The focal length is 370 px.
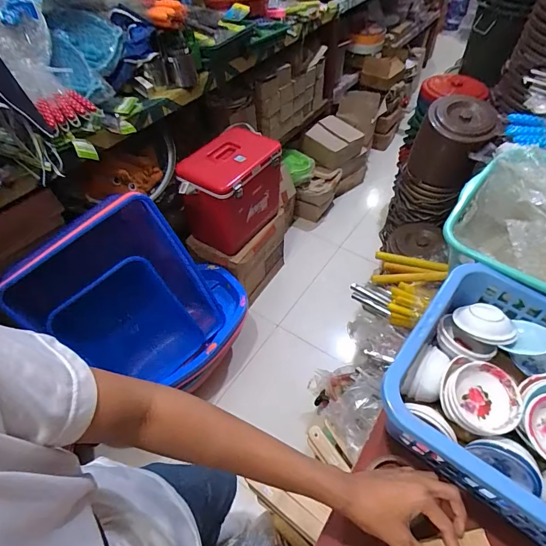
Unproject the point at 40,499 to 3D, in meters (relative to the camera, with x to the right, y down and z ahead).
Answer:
(-0.169, 0.165, 0.271)

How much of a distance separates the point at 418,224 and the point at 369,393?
0.795 meters

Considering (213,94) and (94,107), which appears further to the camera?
(213,94)

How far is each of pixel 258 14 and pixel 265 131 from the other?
45.5cm

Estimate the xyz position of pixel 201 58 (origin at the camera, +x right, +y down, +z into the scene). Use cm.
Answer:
(-23.2, -70.2, 121.8)

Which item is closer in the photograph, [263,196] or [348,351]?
[263,196]

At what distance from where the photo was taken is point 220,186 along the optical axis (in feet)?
4.022

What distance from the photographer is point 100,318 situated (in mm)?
1289

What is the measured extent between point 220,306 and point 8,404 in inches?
45.68

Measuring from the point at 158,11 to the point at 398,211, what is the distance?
107.9cm

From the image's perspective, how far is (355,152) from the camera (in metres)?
2.098

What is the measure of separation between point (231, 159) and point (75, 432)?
115.7cm

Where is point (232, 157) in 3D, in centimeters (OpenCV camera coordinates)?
(-14.8, -42.1, 135.9)

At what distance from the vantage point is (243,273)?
1528 mm

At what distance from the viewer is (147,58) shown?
44.64 inches

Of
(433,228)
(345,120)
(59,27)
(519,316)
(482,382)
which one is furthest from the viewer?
(345,120)

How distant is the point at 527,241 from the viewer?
62.1 centimetres

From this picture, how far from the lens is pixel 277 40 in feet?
4.968

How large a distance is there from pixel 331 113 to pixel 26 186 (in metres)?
1.749

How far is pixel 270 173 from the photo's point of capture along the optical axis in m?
1.448

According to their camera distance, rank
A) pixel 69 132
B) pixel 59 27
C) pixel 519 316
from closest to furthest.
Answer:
pixel 519 316 → pixel 69 132 → pixel 59 27

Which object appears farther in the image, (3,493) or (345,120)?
(345,120)

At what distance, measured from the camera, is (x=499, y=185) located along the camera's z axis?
0.731m
